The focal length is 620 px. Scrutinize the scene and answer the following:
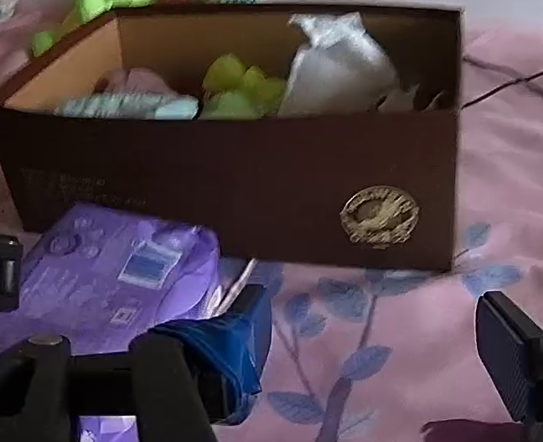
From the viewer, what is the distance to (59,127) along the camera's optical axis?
1.213ft

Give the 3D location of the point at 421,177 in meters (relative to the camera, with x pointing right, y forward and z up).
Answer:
(0.082, 0.338, 0.024)

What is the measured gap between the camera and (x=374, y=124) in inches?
12.67

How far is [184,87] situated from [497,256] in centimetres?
32.7

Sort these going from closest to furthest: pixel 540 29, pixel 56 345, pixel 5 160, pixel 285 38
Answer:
pixel 56 345, pixel 5 160, pixel 285 38, pixel 540 29

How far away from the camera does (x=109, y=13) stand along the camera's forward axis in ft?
1.782

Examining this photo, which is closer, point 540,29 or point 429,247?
point 429,247

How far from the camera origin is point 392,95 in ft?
1.393

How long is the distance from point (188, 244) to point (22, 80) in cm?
20.5

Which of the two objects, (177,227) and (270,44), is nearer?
(177,227)

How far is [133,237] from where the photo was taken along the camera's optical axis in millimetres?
338

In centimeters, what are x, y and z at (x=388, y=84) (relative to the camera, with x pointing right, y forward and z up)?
(8.6, 44.8, 10.1)

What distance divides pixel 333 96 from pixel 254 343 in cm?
35.2

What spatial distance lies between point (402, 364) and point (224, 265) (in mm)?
136

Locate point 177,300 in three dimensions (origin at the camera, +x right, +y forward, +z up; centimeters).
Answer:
(-4.8, 31.1, -4.0)

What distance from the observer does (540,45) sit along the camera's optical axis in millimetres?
653

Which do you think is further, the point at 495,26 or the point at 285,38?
the point at 495,26

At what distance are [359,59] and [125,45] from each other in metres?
0.244

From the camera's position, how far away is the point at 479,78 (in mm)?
600

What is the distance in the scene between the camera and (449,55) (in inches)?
18.94

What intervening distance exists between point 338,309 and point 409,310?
0.135 ft

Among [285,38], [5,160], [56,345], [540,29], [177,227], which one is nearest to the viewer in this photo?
[56,345]

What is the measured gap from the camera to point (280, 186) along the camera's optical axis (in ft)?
1.170
